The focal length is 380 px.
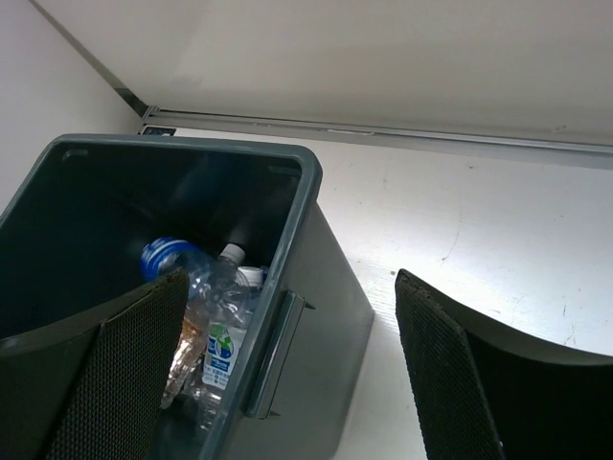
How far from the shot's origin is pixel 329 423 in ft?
1.353

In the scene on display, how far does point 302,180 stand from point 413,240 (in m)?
0.361

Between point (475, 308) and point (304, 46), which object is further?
point (304, 46)

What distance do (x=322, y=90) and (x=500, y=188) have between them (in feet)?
1.089

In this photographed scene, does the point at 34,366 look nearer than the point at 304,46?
Yes

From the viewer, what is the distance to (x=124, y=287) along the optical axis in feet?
1.553

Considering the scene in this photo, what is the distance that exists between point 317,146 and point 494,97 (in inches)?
12.19

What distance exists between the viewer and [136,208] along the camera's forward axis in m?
0.461

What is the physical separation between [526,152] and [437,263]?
0.217 metres

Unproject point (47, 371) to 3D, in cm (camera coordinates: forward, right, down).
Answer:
(7.0, -4.9, 2.5)

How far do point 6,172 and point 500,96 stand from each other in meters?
0.923

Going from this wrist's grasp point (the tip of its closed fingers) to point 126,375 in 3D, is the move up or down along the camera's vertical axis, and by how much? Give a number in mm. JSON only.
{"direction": "down", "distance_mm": 21}

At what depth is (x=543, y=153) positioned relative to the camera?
54.5 centimetres

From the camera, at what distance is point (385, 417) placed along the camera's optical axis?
477mm

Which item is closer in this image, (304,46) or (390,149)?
(304,46)

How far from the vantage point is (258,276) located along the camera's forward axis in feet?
1.351

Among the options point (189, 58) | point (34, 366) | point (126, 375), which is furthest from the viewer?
point (189, 58)

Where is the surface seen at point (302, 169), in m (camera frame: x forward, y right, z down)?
(0.250, -0.003, -0.044)

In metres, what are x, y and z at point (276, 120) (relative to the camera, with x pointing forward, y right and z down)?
(0.789, -0.064, -0.243)

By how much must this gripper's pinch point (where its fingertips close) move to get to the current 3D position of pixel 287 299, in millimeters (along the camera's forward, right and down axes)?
(78, -5, 22)

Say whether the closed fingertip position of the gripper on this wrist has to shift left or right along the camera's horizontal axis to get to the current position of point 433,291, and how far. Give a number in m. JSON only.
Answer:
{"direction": "right", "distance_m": 0.046}

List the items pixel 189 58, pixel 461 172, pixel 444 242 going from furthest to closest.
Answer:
pixel 189 58
pixel 461 172
pixel 444 242

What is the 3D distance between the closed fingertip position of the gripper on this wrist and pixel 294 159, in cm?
12.5

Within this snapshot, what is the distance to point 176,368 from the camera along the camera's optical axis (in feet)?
1.505

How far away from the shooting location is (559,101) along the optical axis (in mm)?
487

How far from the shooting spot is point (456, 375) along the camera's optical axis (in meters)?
0.087

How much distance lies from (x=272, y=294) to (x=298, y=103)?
572 millimetres
